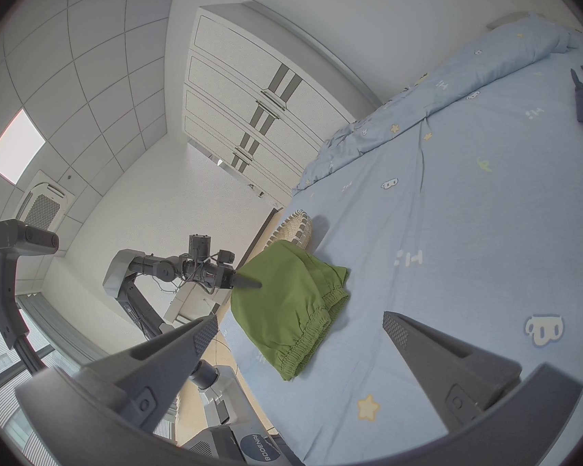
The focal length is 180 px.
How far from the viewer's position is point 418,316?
20.0cm

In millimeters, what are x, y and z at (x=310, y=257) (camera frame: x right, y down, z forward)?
(45, 59, 427)

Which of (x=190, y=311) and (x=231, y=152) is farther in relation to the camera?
(x=190, y=311)

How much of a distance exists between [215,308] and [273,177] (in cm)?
235.4

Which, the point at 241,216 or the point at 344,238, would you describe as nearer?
the point at 344,238

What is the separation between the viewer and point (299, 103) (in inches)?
44.11

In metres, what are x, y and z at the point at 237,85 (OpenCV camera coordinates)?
(-0.449, -1.202, 1.154)

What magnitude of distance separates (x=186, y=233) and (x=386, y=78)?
352.2 cm

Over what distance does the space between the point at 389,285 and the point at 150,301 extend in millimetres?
3581

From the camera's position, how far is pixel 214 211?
3.247 metres

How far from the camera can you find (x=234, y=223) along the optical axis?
11.113ft

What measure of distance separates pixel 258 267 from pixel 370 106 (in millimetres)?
1610

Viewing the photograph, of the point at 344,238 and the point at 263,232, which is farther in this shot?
the point at 263,232

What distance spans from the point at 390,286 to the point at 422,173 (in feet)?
0.918

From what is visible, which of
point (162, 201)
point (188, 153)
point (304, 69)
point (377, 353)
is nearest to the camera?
point (377, 353)

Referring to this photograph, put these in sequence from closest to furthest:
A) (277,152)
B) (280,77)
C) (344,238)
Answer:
(344,238) < (280,77) < (277,152)

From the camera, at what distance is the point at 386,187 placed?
0.434 meters

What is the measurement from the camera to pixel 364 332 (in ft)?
0.830

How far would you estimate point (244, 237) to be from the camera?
3.442 meters

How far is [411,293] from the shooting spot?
229 mm

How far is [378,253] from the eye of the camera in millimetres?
331

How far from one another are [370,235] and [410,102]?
553 mm

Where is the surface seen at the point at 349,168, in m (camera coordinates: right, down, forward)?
(0.254, -0.283, 0.727)
